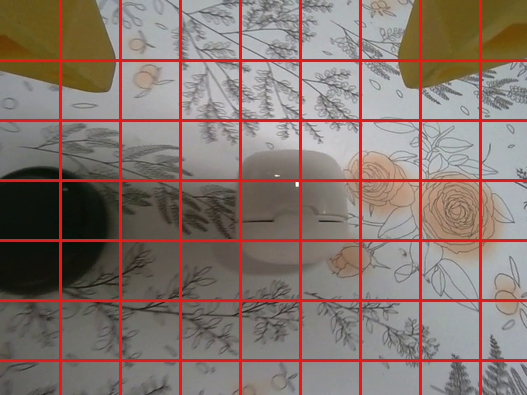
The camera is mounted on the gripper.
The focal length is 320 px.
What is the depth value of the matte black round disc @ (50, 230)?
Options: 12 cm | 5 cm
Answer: 12 cm
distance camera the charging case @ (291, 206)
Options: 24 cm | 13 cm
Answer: 13 cm
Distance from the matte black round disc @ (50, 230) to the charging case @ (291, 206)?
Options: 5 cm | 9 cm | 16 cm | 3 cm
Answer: 9 cm
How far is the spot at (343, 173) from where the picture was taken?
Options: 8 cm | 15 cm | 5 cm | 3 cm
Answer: 15 cm
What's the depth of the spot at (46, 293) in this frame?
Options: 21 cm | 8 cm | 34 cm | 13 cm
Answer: 13 cm
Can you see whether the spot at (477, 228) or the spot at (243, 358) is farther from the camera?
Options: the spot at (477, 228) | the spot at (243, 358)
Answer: the spot at (477, 228)
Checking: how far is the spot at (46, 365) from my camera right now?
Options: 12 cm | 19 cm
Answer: 12 cm
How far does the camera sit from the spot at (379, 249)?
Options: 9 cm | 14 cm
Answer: 14 cm
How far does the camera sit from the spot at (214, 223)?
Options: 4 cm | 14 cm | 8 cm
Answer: 14 cm
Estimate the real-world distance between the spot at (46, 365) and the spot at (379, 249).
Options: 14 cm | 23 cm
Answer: 14 cm
